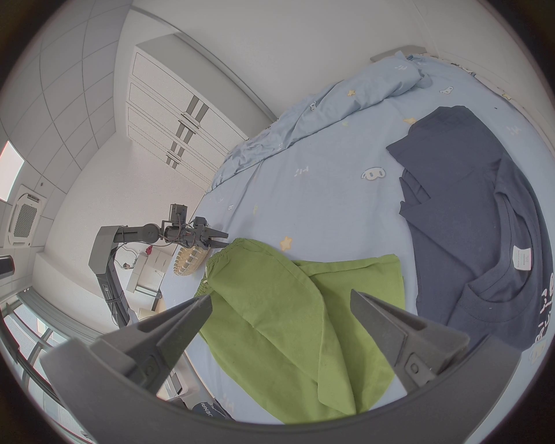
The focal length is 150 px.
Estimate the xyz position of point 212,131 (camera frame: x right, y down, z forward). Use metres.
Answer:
(-0.634, -0.904, 1.284)

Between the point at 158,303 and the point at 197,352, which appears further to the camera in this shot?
the point at 158,303

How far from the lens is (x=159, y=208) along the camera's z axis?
2545 mm

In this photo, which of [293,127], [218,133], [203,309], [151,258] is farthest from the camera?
[151,258]

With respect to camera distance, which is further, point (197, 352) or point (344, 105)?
point (344, 105)

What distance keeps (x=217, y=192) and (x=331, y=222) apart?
3.114 feet

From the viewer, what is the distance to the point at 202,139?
55.01 inches

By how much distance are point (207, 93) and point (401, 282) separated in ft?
5.408

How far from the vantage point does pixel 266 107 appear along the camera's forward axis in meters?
1.402

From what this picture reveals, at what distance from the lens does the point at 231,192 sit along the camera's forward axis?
2.641 ft

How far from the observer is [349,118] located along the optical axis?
16.73 inches

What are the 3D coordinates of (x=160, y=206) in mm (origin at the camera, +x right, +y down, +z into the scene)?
(-2325, -311, 2528)

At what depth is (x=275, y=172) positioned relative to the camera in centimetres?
56.2

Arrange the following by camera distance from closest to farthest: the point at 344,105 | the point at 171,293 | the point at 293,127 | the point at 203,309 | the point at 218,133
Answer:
the point at 203,309 → the point at 344,105 → the point at 293,127 → the point at 171,293 → the point at 218,133

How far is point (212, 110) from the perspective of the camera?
107.4 cm

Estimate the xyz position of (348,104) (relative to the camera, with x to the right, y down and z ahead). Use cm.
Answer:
(25.3, -41.4, 41.2)

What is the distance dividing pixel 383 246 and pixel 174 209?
0.526 meters

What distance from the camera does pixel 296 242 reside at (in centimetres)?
31.7

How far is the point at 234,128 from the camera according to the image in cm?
122.1

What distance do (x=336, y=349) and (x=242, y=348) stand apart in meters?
0.185

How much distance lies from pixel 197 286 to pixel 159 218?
2.862 metres

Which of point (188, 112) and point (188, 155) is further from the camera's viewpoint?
point (188, 155)

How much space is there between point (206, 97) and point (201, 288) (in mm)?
1437
